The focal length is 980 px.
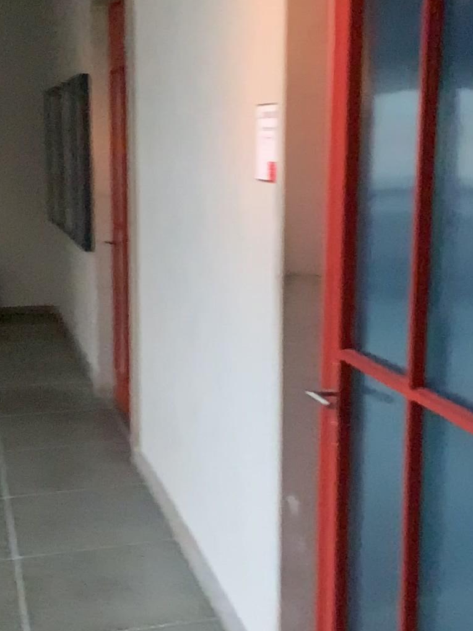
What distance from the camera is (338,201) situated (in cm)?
244

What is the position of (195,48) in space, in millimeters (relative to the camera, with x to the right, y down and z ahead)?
(-153, -988, 3630)

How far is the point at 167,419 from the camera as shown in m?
4.37

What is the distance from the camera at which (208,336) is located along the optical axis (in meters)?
3.57

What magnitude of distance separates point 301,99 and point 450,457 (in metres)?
1.07

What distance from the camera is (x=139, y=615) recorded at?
11.0ft

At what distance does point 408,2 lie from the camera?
2401 mm

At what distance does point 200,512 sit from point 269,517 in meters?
0.87

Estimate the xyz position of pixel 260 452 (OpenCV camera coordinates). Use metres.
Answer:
(0.07, 0.42, 2.99)

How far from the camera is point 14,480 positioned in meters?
4.62

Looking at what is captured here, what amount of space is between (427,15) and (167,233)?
2410mm

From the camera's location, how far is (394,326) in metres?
2.55

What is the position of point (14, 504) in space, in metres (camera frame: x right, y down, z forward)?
(-0.98, 0.83, 4.34)

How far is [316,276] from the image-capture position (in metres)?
2.52

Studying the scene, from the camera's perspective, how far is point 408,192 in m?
2.39
